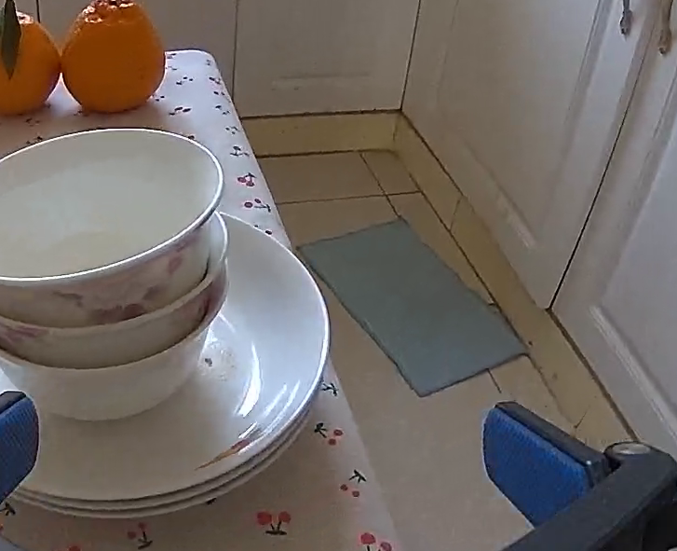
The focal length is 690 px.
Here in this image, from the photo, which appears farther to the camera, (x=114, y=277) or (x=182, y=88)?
(x=182, y=88)

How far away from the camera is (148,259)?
0.211 m

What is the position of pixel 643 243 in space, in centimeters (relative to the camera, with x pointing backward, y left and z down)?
(-84.3, -39.8, -3.7)

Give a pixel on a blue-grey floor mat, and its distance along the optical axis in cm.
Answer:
(409, 303), 118.4 cm

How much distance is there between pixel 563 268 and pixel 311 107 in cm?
67.1

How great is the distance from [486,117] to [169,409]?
100.0 centimetres

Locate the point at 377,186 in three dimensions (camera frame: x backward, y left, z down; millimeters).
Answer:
(-1435, -82, -183)

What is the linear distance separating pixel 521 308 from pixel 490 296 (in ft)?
0.321

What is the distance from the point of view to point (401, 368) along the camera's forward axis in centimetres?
107.1

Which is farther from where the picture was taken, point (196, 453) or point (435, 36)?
point (435, 36)

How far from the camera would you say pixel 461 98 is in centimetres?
124.9

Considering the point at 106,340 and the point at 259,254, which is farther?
the point at 259,254

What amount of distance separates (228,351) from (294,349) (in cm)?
3.7

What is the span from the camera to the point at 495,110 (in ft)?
3.732

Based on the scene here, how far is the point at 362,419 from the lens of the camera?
994 millimetres

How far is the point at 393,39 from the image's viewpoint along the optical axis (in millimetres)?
1375

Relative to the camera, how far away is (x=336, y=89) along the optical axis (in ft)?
4.658

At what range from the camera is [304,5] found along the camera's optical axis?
1263 millimetres
